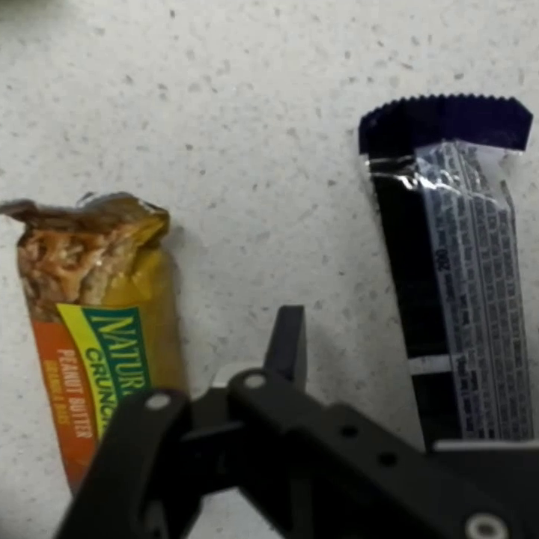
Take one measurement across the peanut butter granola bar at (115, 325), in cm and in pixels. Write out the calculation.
Actual size ≈ 4.3 cm
Endpoints: (37, 346), (174, 310)
Size in pixels = √((174 - 37)² + (346 - 310)²) = 142 px
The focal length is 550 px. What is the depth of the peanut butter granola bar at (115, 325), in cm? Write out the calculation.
Depth = focal length × actual size / size in pixels = 550 × 4.3 / 142 = 16.7 cm
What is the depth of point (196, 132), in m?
0.165
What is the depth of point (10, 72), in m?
0.161
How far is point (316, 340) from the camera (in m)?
0.188
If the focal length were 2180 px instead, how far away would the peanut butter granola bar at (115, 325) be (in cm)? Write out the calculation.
Depth = focal length × actual size / size in pixels = 2180 × 4.3 / 142 = 66.0 cm
